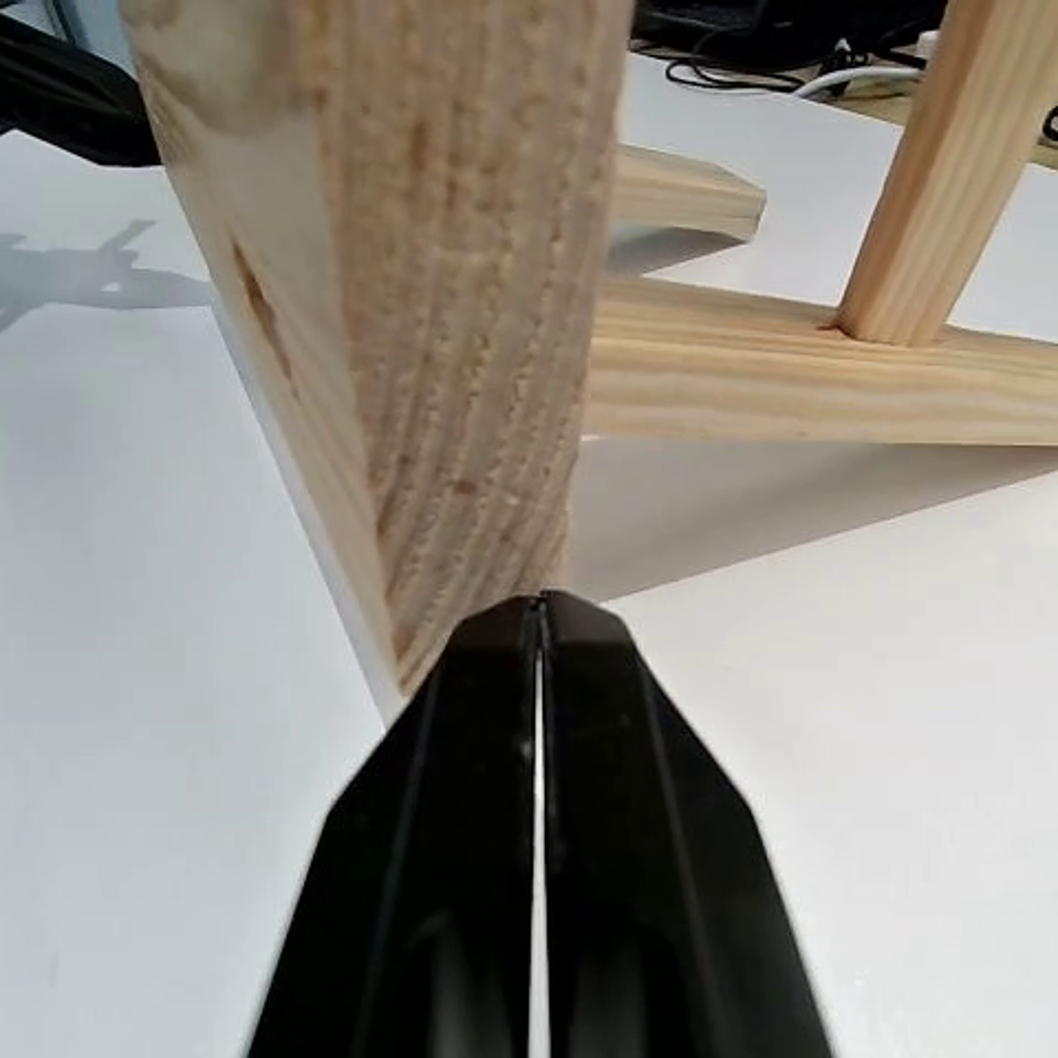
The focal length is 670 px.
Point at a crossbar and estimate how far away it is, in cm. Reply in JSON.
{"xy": [957, 153], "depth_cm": 13.2}
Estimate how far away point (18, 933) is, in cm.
12.5
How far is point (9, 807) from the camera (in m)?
0.14
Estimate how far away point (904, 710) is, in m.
0.15
